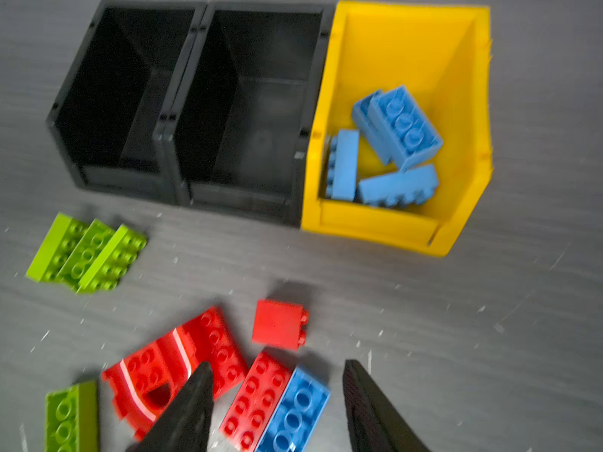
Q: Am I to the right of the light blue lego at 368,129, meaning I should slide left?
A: Nope
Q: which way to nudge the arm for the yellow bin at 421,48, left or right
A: Right
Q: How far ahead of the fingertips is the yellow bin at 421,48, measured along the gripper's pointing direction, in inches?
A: ~8.3 in
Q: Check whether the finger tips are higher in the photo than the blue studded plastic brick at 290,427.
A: Yep
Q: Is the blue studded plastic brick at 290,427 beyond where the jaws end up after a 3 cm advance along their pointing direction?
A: Yep
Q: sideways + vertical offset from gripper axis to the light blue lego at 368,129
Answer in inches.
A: Right by 3.1 in, then up by 2.3 in
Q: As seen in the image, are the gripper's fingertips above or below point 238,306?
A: Below
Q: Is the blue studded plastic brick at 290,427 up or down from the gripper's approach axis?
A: Down
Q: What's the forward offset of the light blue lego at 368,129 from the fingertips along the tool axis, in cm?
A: ~19.8 cm
